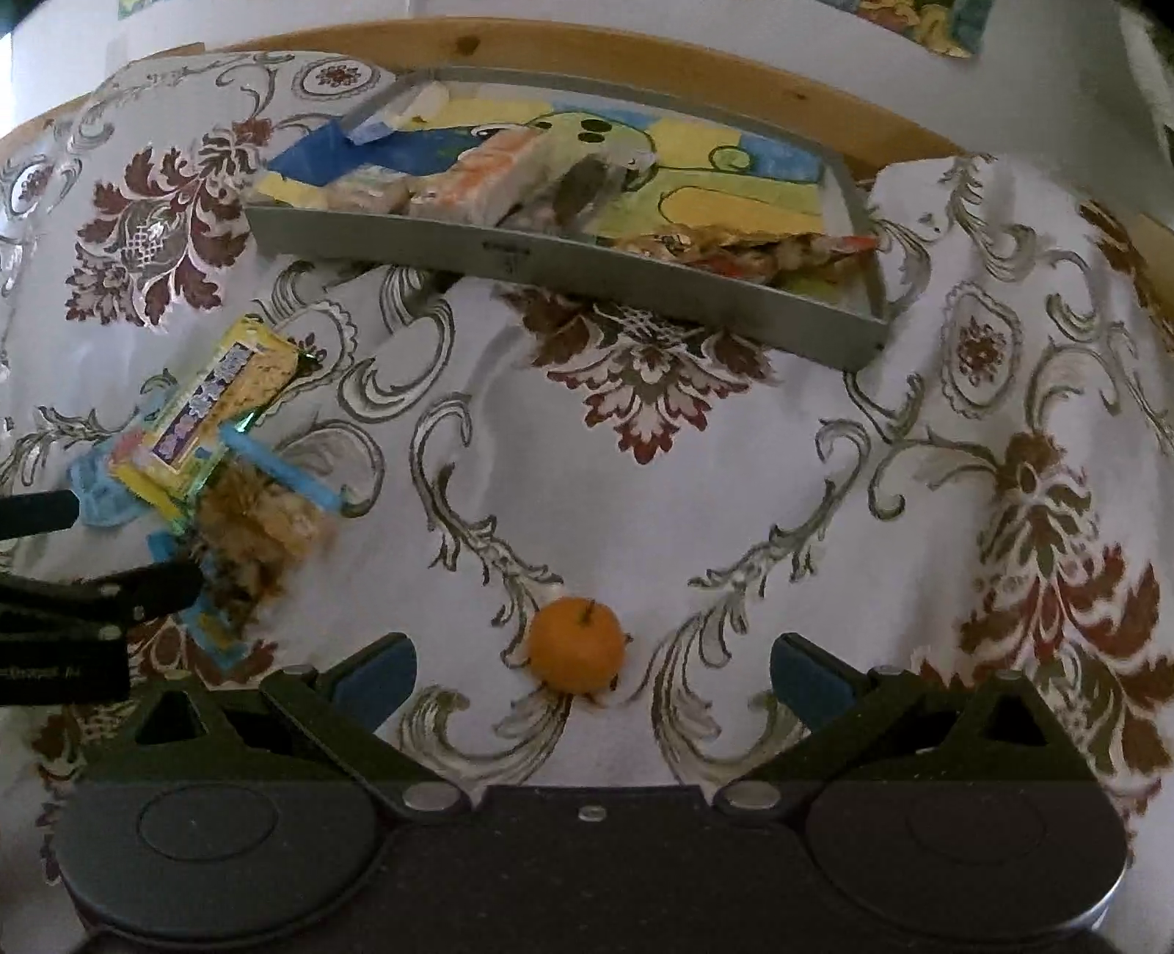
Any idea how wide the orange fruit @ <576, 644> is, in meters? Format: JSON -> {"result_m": 0.039}
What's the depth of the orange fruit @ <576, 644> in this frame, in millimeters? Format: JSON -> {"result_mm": 191}
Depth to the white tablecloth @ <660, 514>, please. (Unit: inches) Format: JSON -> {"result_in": 9.0}
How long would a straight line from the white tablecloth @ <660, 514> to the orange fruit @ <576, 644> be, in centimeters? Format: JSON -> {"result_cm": 6.9}
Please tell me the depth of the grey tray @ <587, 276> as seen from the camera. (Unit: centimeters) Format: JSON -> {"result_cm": 24.1}
